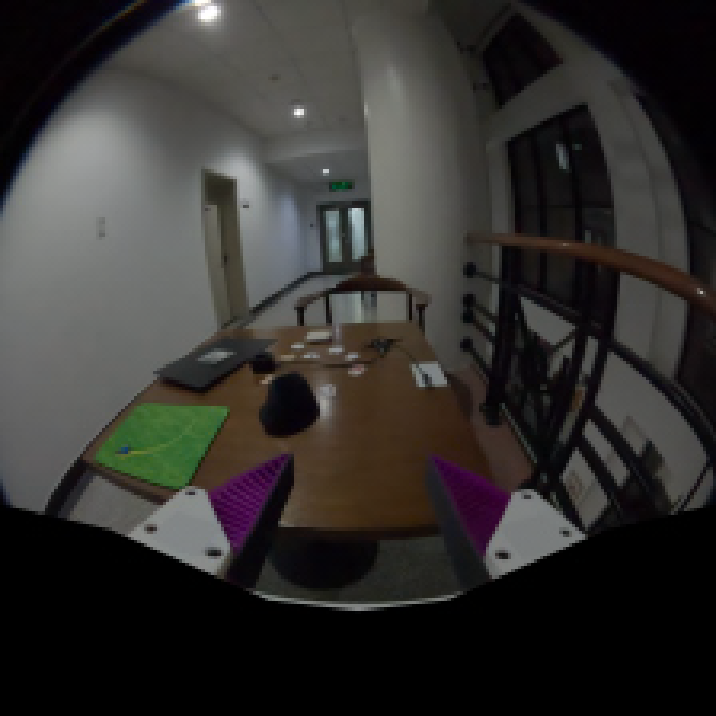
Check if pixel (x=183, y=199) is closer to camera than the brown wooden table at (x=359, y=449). No
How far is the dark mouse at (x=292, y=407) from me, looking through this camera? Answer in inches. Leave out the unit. 16.4
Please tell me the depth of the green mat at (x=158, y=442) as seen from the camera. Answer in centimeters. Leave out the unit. 36.9
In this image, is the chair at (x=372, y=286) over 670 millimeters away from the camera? Yes
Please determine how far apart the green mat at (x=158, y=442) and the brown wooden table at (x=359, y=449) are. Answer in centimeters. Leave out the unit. 34.5
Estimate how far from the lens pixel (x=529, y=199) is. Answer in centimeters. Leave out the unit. 421.2
